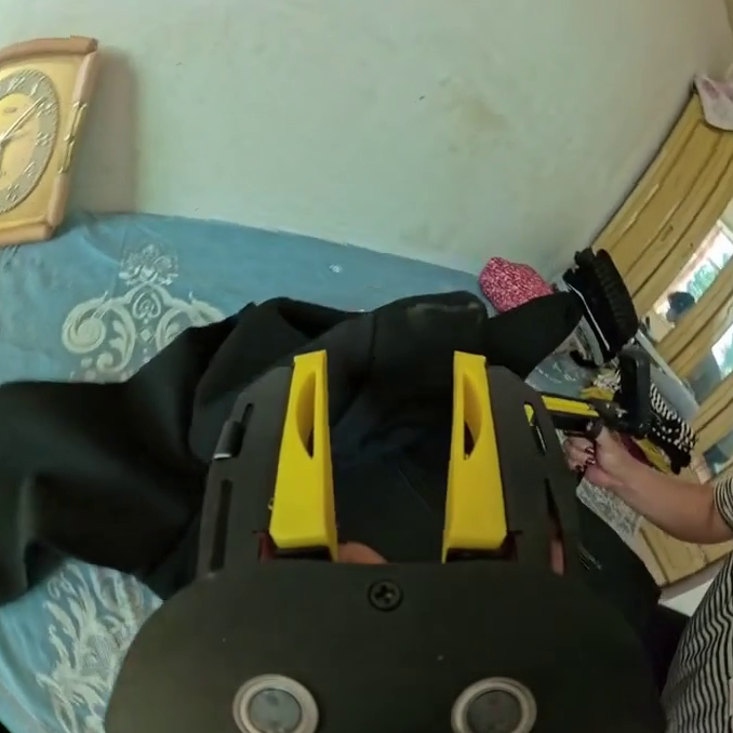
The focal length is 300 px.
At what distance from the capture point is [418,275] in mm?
858

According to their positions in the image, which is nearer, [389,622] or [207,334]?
[389,622]

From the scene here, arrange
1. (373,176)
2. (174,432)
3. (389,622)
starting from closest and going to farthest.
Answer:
(389,622) → (174,432) → (373,176)

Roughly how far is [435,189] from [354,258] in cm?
32.6

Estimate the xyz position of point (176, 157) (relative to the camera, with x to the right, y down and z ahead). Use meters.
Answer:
(-0.390, -0.418, 0.458)

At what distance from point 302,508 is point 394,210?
2.787 feet

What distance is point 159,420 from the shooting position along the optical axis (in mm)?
274

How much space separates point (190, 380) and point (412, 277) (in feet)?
2.190

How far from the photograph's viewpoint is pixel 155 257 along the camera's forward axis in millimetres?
437

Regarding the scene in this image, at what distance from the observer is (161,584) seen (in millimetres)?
175

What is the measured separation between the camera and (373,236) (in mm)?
815

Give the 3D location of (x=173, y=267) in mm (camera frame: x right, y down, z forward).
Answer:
(-331, -167, 445)

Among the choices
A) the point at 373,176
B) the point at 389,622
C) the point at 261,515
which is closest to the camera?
the point at 389,622

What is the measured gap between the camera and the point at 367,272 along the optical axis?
2.342ft

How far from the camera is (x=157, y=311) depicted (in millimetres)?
379

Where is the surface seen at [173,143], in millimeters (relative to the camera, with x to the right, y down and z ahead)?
(-391, -438, 434)

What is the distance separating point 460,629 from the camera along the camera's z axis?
0.040 m

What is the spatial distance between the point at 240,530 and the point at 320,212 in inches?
30.23

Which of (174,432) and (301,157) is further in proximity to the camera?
(301,157)

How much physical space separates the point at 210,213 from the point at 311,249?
0.251 meters

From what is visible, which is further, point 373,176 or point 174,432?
point 373,176

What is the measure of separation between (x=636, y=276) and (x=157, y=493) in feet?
6.459

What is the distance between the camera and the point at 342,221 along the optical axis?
741 millimetres
